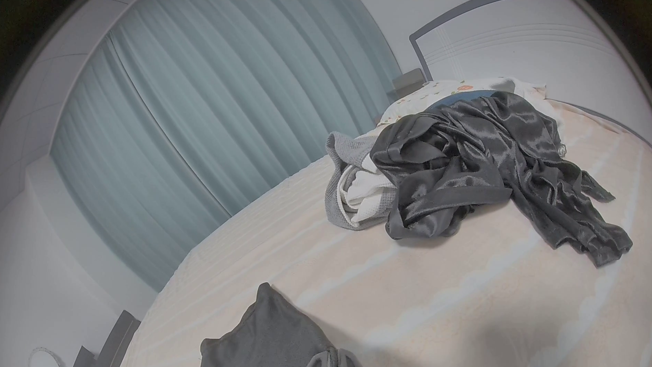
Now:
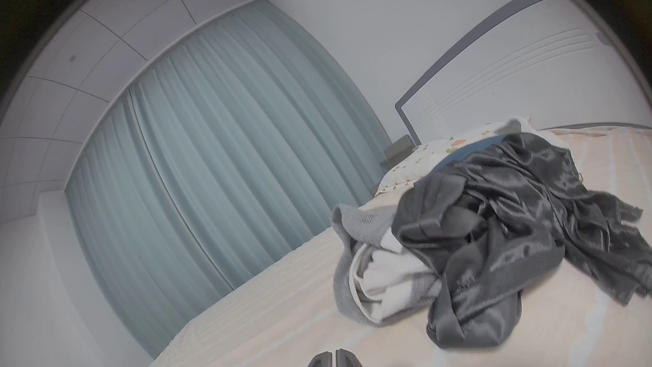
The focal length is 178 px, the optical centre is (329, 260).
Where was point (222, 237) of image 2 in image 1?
[218, 165]
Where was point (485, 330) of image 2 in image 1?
[423, 229]
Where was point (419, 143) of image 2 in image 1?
[430, 79]
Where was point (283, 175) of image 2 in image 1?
[281, 99]
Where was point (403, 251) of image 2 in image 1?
[377, 172]
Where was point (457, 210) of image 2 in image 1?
[422, 144]
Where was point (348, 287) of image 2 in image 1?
[336, 199]
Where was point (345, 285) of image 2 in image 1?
[334, 197]
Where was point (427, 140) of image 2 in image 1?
[438, 78]
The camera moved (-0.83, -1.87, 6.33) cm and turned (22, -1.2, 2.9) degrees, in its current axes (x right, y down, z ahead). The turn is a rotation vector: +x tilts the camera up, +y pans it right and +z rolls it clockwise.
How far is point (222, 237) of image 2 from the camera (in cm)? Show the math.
Match in image 1: (218, 165)
Lens distortion: too large to triangulate
Depth: about 121.0 cm
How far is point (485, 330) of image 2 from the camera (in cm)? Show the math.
Match in image 1: (423, 229)
Lens distortion: too large to triangulate
Depth: about 8.5 cm
